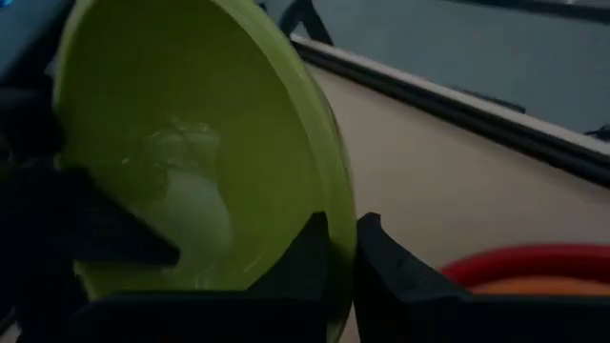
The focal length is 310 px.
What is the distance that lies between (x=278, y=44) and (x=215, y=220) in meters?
0.109

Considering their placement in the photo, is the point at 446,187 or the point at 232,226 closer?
the point at 232,226

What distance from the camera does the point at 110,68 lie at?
0.163m

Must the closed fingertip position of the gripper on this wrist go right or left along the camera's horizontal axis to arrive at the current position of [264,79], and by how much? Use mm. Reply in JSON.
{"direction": "left", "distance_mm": 29}

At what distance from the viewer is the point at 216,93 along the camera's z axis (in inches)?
6.07

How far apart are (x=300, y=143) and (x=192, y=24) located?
0.245 ft

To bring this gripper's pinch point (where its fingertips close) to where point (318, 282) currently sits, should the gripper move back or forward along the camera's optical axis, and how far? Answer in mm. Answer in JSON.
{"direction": "back", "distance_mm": 48}

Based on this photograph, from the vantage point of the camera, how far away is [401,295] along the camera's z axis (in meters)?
0.057

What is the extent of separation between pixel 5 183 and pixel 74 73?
0.220 ft

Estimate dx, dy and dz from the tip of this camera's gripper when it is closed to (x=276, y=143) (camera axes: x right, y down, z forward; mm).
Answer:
(-24, -32, 32)

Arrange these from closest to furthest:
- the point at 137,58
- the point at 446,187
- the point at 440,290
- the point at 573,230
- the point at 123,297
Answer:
the point at 123,297 < the point at 440,290 < the point at 137,58 < the point at 573,230 < the point at 446,187

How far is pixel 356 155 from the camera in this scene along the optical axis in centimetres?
38.5

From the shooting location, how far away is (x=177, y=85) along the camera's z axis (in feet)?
0.528

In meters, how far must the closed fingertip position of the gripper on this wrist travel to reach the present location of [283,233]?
0.042

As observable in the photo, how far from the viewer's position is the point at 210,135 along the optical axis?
0.544 ft

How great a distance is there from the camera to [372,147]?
0.382 metres

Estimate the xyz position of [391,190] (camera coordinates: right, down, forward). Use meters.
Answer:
(0.095, 0.019, 0.348)

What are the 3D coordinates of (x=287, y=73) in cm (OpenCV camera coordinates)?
(-0.6, -2.9, 9.2)

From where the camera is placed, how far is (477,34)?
136.6cm

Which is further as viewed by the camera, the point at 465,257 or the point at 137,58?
the point at 465,257

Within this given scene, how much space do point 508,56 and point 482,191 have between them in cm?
125.4

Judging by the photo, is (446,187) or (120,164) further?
(446,187)

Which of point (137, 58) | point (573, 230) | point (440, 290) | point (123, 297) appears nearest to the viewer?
point (123, 297)

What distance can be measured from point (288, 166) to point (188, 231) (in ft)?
0.256

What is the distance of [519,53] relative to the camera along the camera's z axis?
124.5 centimetres

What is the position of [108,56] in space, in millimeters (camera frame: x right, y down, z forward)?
(-103, -60, 159)

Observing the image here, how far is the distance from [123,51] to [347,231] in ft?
0.490
